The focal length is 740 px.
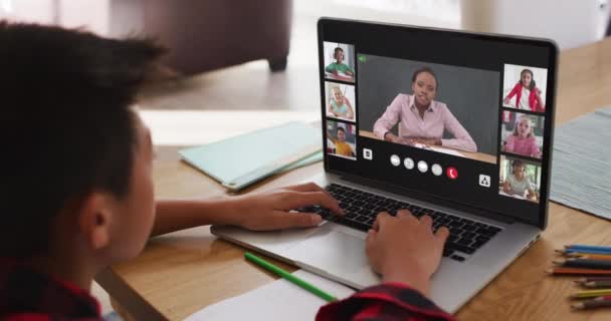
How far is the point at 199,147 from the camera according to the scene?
127cm

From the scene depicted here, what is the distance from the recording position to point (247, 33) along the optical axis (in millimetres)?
3398

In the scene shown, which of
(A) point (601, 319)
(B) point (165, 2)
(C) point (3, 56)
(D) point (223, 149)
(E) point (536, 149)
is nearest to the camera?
(C) point (3, 56)

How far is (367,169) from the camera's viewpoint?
1.10 metres

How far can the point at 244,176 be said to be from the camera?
115cm

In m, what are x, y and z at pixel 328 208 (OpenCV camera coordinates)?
(0.03, 0.06, 1.00)

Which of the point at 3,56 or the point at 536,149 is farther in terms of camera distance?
the point at 536,149

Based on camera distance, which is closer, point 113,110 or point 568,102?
point 113,110

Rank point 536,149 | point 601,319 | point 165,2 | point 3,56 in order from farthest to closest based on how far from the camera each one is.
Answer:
point 165,2 > point 536,149 > point 601,319 > point 3,56

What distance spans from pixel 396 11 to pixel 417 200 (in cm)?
339

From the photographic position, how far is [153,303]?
831 millimetres

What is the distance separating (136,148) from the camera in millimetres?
692

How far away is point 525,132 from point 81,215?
1.78 ft

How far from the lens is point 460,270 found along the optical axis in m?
0.84

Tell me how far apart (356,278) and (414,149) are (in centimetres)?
27

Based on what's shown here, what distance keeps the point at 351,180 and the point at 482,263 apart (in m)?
0.30

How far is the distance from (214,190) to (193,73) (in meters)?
2.35

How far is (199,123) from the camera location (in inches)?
116

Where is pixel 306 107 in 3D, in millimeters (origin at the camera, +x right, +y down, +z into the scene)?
(2, -221, 3094)

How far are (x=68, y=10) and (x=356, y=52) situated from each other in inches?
95.0

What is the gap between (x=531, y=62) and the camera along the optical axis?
0.88m

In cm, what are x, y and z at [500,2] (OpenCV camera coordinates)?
(53, -43, 199)
